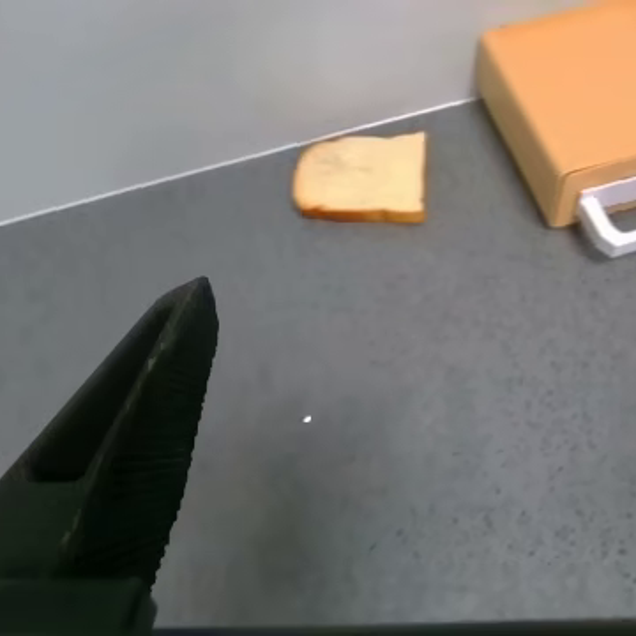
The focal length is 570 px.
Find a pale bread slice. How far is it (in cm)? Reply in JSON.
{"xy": [357, 175], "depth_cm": 57.5}
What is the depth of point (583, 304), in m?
0.49
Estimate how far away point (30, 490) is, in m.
0.07
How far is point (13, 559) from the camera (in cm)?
6.2
